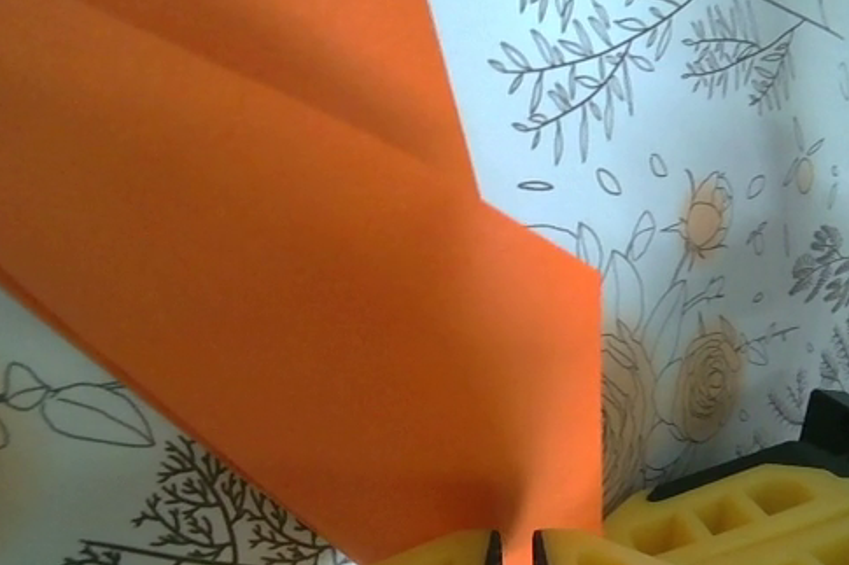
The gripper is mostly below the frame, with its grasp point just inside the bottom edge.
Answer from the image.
> What move in the plane normal to the approach direction makes the tool tip face the orange paper at pixel (291, 240) head-on, in cm? Round it.
3 cm to the left, 4 cm up.
> what is distance of the orange paper at pixel (291, 240) to the camera
In cm, please. Round it.
8 cm.
